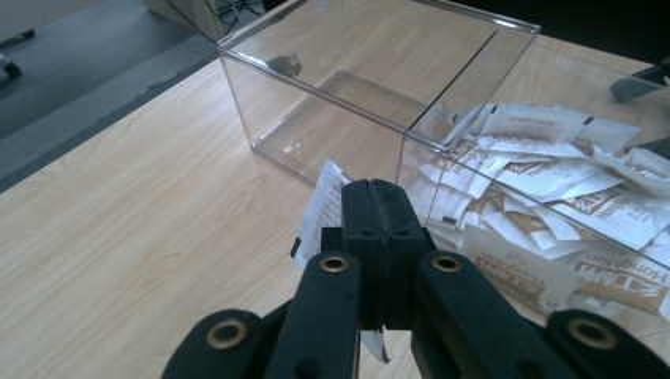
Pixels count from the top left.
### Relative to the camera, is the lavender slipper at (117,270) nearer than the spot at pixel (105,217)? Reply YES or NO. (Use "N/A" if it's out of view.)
N/A

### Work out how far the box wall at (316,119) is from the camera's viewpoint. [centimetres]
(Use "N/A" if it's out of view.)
23.3

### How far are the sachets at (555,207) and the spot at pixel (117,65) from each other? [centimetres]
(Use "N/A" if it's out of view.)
171.1

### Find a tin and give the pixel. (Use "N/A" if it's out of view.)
N/A

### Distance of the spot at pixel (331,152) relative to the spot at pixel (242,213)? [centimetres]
9.9

